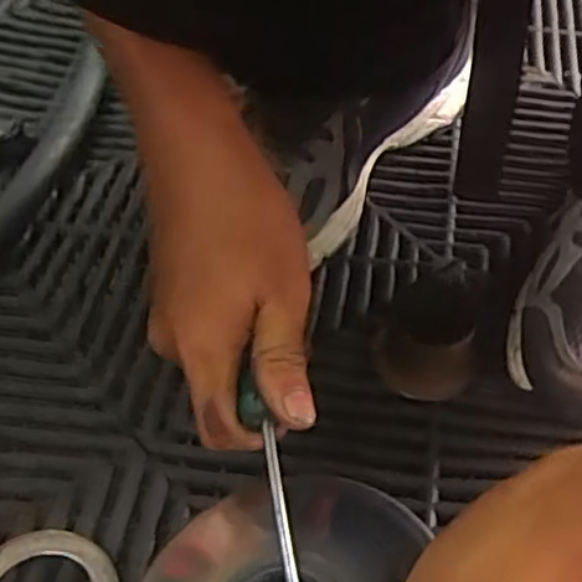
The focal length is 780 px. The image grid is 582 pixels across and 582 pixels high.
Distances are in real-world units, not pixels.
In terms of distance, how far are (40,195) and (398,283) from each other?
0.742ft

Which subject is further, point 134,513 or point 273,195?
point 134,513

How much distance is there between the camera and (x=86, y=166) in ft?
1.749

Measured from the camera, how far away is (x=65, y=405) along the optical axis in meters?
0.412

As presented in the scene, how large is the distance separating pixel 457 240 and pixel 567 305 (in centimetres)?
11.8

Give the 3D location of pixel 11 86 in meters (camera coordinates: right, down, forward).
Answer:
(-0.190, -0.139, 0.591)

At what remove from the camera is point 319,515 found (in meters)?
0.343

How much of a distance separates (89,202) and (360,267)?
17.4 centimetres

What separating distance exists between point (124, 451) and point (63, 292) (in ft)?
0.378

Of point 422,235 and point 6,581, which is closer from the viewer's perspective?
point 6,581

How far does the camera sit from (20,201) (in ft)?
1.620

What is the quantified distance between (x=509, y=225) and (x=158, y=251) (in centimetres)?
24.6

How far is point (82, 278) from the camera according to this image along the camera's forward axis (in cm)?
46.9

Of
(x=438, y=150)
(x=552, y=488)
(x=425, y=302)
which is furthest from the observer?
(x=438, y=150)

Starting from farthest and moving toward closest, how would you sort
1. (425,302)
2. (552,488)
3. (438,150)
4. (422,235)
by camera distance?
(438,150)
(422,235)
(425,302)
(552,488)

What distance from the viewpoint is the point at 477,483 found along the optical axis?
37.5 cm

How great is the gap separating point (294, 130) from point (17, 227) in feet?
0.594

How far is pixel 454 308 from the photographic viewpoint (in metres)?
0.447

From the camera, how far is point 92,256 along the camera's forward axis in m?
0.482

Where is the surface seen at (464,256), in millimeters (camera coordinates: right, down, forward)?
(107, -22, 472)

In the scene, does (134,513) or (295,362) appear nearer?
(295,362)

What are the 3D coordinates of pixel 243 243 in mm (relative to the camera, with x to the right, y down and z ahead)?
(-18, -18, 320)

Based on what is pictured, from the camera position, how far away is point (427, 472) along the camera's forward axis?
37.8 centimetres
